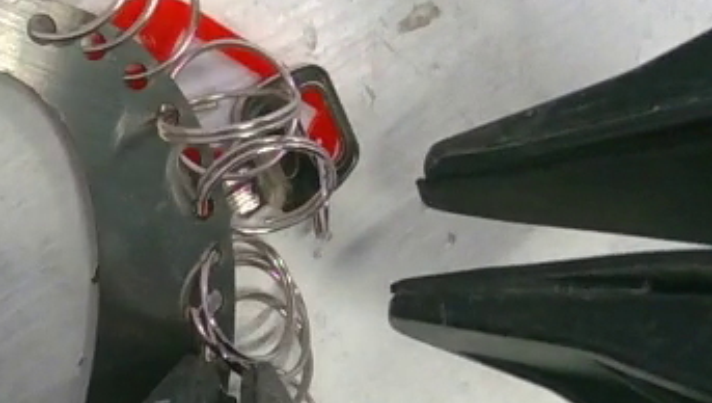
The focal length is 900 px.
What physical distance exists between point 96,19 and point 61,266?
0.039 metres

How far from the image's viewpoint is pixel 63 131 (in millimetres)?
136

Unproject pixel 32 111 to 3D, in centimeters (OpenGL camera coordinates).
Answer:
(-4.9, 1.4, -13.2)

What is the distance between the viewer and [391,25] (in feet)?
0.576

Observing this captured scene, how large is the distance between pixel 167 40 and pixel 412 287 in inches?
2.18

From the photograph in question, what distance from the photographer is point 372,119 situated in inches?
6.88

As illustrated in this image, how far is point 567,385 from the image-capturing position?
141 millimetres

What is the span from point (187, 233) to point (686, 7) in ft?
0.489

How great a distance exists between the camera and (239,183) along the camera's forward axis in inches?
6.08

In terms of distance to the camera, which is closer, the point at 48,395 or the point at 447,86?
the point at 48,395

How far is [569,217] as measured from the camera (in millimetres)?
155

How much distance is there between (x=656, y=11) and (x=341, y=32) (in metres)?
0.097

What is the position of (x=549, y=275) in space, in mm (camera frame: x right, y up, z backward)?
(26, -10, -125)

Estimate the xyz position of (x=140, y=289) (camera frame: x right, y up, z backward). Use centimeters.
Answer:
(-3.6, -1.5, -14.6)

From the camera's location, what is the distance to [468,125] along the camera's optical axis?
0.628 ft

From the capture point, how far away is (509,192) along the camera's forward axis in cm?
14.9

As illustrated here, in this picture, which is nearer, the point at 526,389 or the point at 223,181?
the point at 223,181

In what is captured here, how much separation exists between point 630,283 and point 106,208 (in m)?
0.078

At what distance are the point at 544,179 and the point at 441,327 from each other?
0.092 feet

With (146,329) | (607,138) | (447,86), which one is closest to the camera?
(607,138)

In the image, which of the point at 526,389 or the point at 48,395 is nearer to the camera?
the point at 48,395

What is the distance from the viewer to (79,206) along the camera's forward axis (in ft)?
0.454

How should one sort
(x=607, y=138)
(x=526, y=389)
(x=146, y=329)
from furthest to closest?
(x=526, y=389) > (x=146, y=329) > (x=607, y=138)
